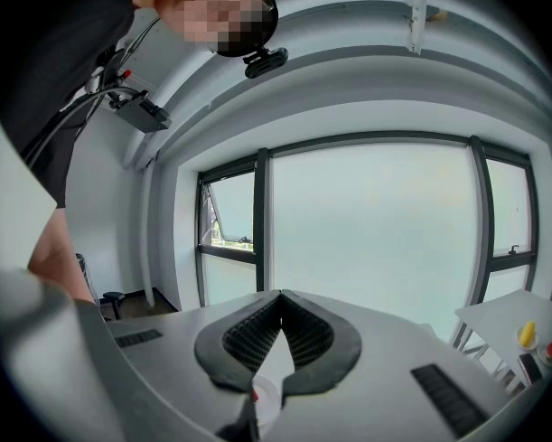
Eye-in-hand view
Given the spot at pixel (186, 202) and the spot at pixel (330, 190), the farther one from the lens is the spot at pixel (186, 202).
Weighing the spot at pixel (210, 291) against the spot at pixel (250, 291) for camera distance, the nearer is the spot at pixel (250, 291).
The Euclidean distance from the spot at pixel (250, 291) to the spot at pixel (173, 236) measures thirty-six inches.
Measured from the camera, the spot at pixel (173, 236) is forty-seven inches away.
Along the optical axis, the spot at pixel (164, 276) lies beyond the spot at pixel (351, 208) by twenty-three inches.
Taking depth into account, the spot at pixel (186, 202) and the spot at pixel (330, 190) are fifty-four inches apart.
